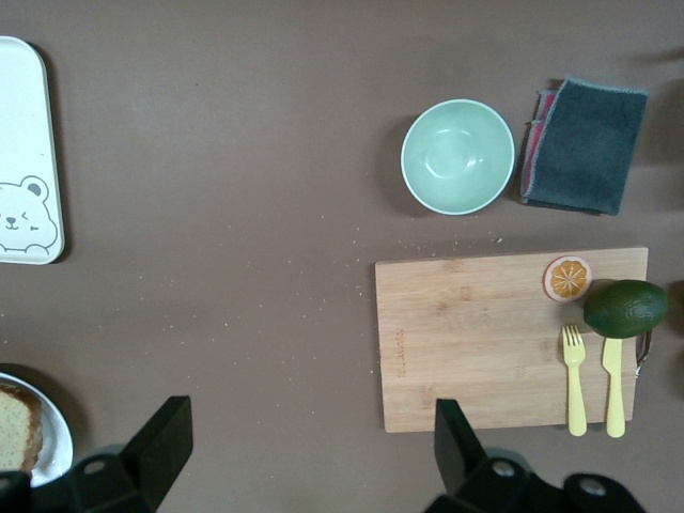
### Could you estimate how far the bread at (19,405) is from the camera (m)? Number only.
0.534

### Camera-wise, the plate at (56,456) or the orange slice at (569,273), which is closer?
orange slice

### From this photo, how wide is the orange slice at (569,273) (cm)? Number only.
5.9

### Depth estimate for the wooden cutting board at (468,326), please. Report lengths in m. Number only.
0.518

